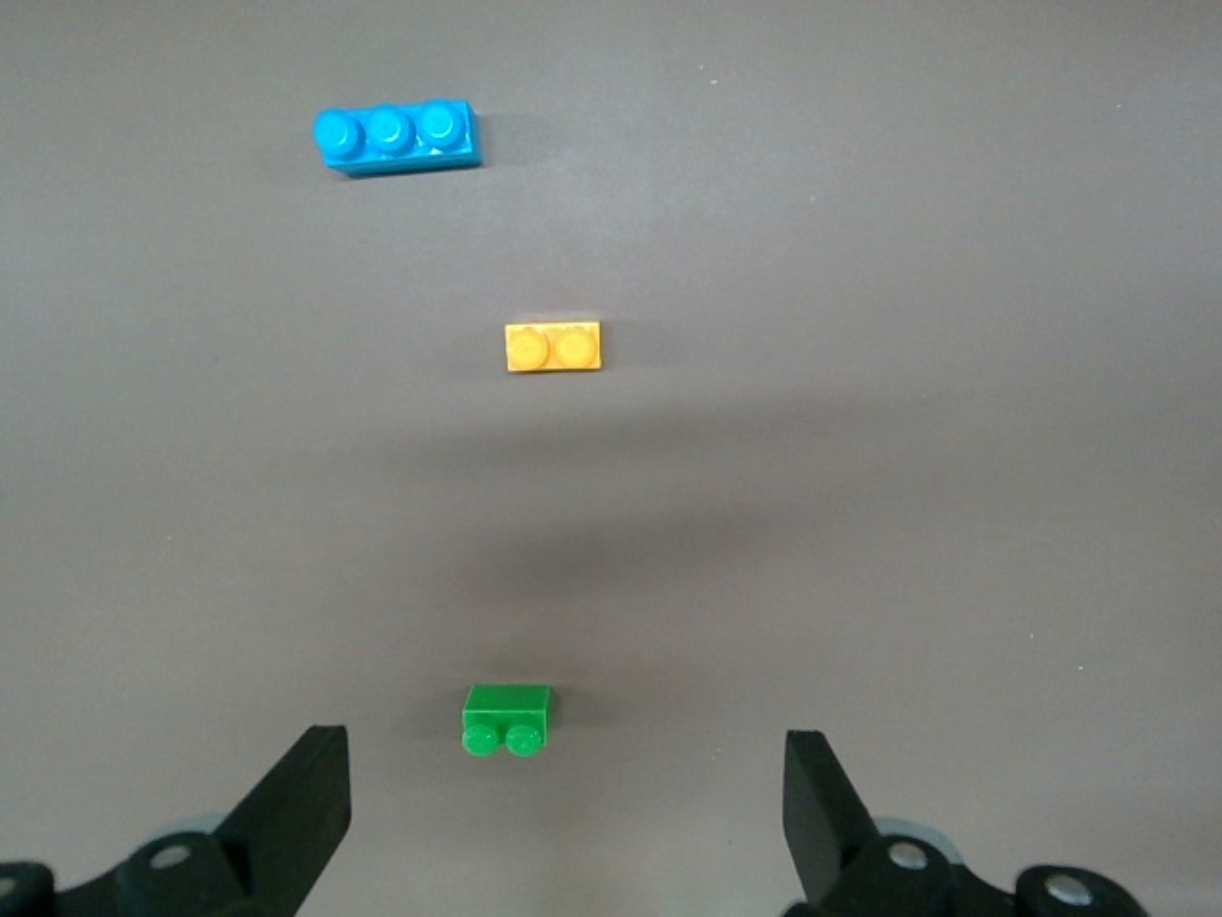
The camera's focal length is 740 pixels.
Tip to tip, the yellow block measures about 6.1 centimeters.
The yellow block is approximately 3.0 centimeters in width.
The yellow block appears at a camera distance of 48.5 centimeters.
